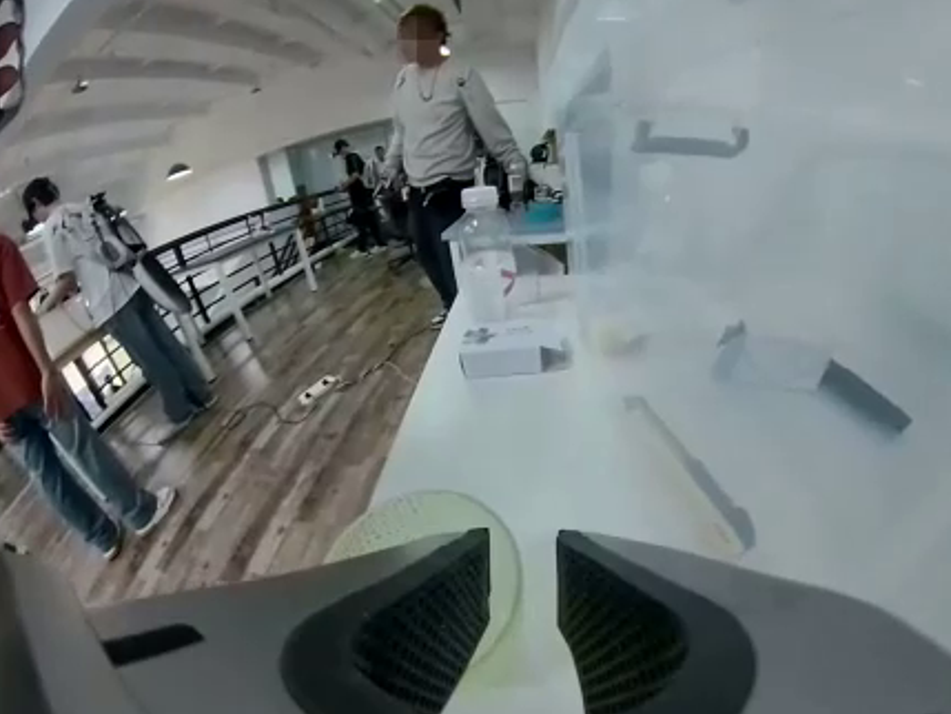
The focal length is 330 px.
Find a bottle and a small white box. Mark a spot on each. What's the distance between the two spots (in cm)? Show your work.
Bottle: pixel (484, 233), depth ~ 35.3 cm
Small white box: pixel (524, 344), depth ~ 34.3 cm
Offset across the image ~ 13.4 cm
Depth offset = 35.3 - 34.3 = 1.0 cm
Total distance = sqrt(offset across the image**2 + depth offset**2) = sqrt(13.4**2 + 1.0**2) = 13.4 cm
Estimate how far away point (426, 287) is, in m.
2.92
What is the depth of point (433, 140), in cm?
120.5
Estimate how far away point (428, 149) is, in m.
1.23
